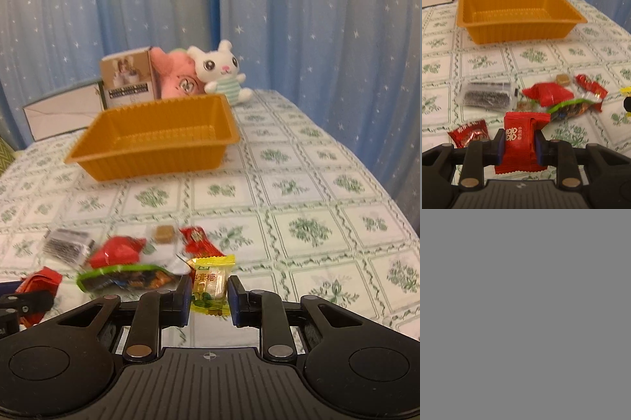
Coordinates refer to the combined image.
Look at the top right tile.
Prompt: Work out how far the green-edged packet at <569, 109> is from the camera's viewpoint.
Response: Maybe 23.1 cm.

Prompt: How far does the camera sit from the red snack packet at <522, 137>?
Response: I'd estimate 14.0 cm.

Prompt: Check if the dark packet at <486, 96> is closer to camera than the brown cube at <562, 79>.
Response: Yes.

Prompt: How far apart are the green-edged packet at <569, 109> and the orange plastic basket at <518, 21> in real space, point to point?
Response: It comes to 18.2 cm.

